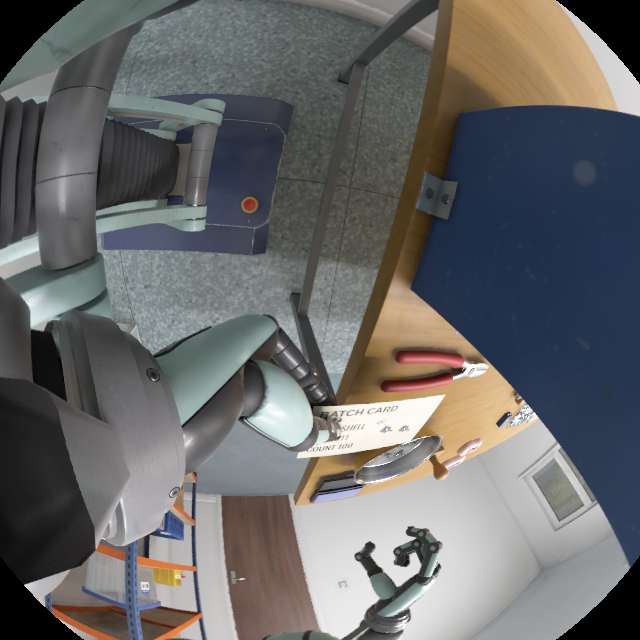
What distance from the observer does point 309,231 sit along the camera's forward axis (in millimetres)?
873

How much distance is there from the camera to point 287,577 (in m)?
1.375

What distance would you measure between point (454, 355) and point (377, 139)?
0.875 metres

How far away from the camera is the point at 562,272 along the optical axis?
6.8 centimetres

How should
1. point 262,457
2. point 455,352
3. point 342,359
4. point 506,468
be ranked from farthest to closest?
point 506,468 → point 262,457 → point 342,359 → point 455,352

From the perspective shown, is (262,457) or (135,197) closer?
(135,197)

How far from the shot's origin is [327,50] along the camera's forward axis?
477 millimetres

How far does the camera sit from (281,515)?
2.024m

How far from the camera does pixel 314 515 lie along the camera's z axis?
6.869 feet

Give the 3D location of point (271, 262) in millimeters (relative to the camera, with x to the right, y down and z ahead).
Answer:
(-189, -225, 905)

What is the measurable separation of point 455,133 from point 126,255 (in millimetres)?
1083

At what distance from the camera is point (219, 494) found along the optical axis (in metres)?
2.042

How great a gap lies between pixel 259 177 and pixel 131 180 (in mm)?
375

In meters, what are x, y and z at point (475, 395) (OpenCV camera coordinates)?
(0.269, 0.130, 0.340)

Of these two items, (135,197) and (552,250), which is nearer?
(552,250)

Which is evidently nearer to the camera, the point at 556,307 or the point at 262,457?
the point at 556,307

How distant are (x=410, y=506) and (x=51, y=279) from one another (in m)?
3.551

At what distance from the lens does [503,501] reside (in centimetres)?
221.1

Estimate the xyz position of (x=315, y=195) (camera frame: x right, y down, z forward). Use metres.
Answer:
(-0.017, -0.459, 0.803)

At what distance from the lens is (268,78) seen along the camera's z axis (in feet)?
1.700

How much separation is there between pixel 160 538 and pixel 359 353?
8.979 ft

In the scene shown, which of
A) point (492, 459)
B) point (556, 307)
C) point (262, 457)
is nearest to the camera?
point (556, 307)

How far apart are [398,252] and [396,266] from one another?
11 mm
